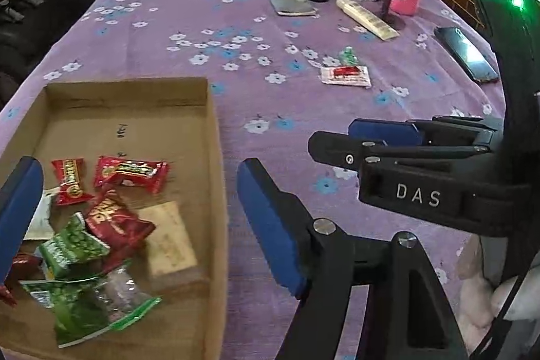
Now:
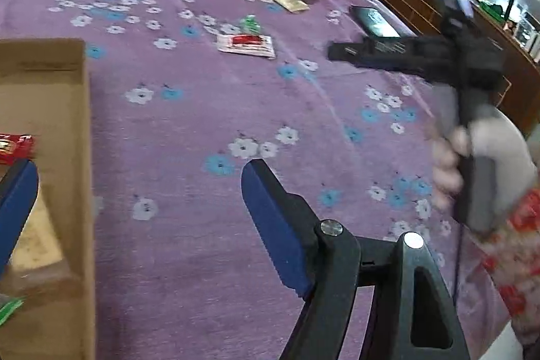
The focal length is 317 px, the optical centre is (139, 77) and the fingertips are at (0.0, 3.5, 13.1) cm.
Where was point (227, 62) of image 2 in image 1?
[331, 93]
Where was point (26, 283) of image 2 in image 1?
[164, 284]
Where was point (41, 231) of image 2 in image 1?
[178, 242]
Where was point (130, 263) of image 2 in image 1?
[254, 268]
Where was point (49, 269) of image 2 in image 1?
[184, 272]
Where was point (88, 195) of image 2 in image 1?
[219, 212]
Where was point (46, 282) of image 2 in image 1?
[181, 283]
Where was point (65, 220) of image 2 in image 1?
[197, 233]
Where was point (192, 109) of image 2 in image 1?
[303, 137]
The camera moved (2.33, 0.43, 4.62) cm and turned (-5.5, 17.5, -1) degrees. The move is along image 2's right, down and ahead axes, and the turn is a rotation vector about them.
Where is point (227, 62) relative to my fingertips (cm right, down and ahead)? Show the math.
Same point in image 1: (331, 93)
Lens distortion: too large to triangulate
Depth ≈ 35.7 cm
Right of the camera ≈ 10.1 cm
Down from the camera ≈ -1.7 cm
Offset = (right, down, depth) - fingertips = (10.1, -1.7, 35.7) - (0.0, 3.5, 13.1) = (10.1, -5.2, 22.6) cm
Between the fingers? no
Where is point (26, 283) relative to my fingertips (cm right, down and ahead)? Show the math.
Same point in image 1: (164, 284)
Lens distortion: too large to triangulate
Depth ≈ 15.3 cm
Right of the camera ≈ -6.9 cm
Down from the camera ≈ 12.5 cm
Offset = (right, down, depth) - fingertips = (-6.9, 12.5, 15.3) - (0.0, 3.5, 13.1) = (-6.9, 9.0, 2.2) cm
Between the fingers? no
